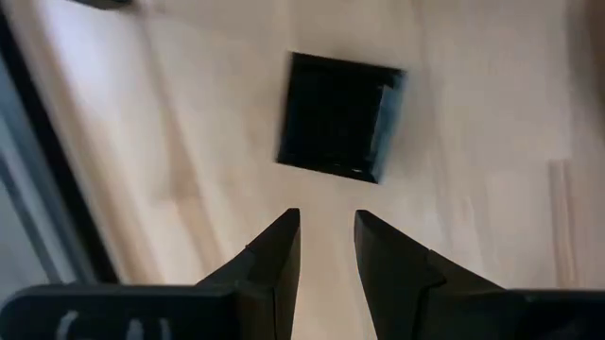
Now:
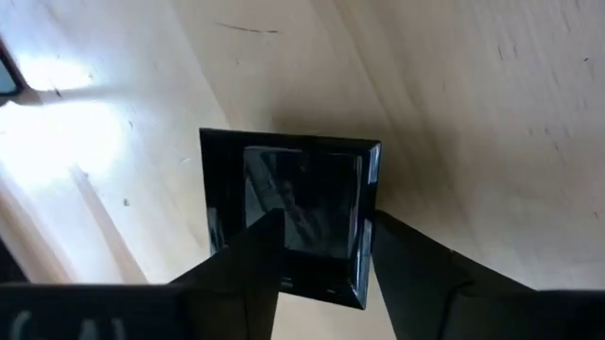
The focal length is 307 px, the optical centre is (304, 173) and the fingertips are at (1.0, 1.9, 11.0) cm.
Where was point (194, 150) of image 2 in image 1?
[270, 71]
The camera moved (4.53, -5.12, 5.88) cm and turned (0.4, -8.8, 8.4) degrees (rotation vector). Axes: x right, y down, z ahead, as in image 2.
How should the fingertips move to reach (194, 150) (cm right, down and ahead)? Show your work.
Match in image 1: (270, 71)
Lens distortion: small
With the camera's turn undone = (270, 71) rotated by (-0.4, 8.8, -8.4) degrees = (303, 77)
Disparity in x = 303 - 194 = 109 px
Pixels from centre = 303 - 304 = -1 px
Depth = (focal length * move right - pixels from centre * move ahead) / disparity = (307 * 4.53 - (-1) * 5.88) / 109 = (1390.71 - (-5.88)) / 109 = 1396.59 / 109 = 12.8 cm
Right of the camera = (x - centre x) * depth / focal length = (194 - 304) * 12.8 / 307 = -4.6 cm
Down from the camera = (y - centre y) * depth / focal length = (150 - 173) * 12.8 / 307 = -1.0 cm
Offset = (right, down, depth) - fingertips = (-4.6, -1.0, 12.8) - (1.0, 1.9, 11.0) = (-5.6, -2.9, 1.8) cm
If I closed now, would that point be between the fingertips? no
